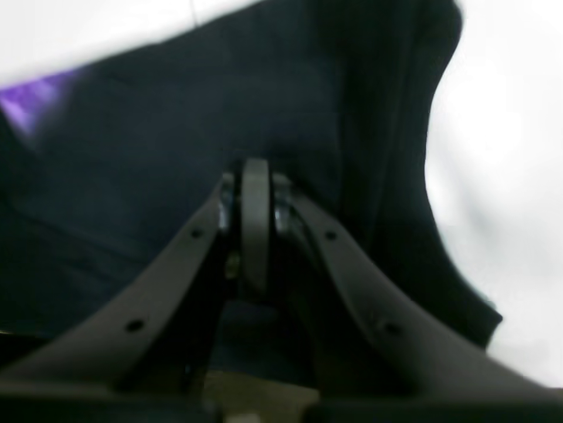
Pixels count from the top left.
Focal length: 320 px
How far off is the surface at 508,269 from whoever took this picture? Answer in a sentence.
Seen from the camera, the surface at 508,269 lies at a depth of 158 mm.
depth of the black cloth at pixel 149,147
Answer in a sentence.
The black cloth at pixel 149,147 sits 177 mm from the camera.
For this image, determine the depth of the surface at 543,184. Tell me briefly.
The depth at the surface at 543,184 is 147 mm.
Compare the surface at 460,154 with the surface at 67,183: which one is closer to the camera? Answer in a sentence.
Comparing the surface at 460,154 and the surface at 67,183, the smaller distance from the camera belongs to the surface at 460,154.
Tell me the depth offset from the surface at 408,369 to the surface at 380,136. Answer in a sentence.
Depth-wise, the surface at 380,136 exceeds the surface at 408,369 by 97 mm.
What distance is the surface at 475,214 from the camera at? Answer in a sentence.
In camera coordinates, the surface at 475,214 has a depth of 156 mm.
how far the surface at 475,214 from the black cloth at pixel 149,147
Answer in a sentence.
The 3D distance between the surface at 475,214 and the black cloth at pixel 149,147 comes to 171 mm.
